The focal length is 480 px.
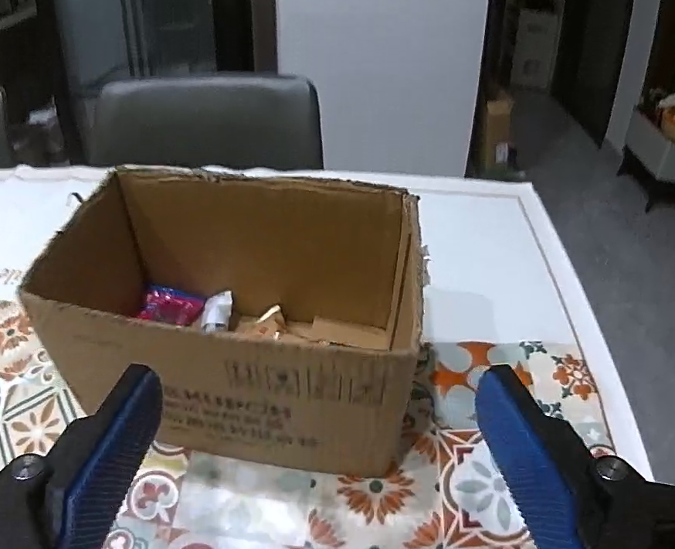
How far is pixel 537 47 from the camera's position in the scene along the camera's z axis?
296.1cm

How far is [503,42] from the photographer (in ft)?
10.088

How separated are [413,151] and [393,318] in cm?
118.0

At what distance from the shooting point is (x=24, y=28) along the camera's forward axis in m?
1.849

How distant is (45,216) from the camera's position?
0.556m

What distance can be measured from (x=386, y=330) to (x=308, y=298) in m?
0.074

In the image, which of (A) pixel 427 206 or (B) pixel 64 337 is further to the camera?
(A) pixel 427 206

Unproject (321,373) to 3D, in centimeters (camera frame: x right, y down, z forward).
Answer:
(-0.8, 4.9, 23.2)

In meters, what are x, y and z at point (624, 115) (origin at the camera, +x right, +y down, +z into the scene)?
(1.572, -0.825, 2.145)

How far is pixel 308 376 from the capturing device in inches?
9.21

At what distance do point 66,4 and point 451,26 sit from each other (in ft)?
4.126

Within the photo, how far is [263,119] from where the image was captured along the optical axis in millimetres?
661

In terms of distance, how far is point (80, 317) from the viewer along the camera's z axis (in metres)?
0.233

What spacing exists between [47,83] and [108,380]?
263.1 centimetres

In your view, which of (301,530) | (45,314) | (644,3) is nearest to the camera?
(45,314)

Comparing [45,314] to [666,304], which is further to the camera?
[666,304]

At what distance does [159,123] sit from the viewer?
669 mm

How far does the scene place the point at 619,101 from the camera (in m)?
2.192

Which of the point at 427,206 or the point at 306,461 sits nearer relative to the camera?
the point at 306,461

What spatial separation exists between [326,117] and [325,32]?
0.265 metres

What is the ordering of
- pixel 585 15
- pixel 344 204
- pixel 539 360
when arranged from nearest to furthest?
pixel 344 204 < pixel 539 360 < pixel 585 15

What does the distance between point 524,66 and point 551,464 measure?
11.930ft

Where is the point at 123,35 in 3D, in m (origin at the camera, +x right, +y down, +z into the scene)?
(-0.706, -0.779, 1.317)
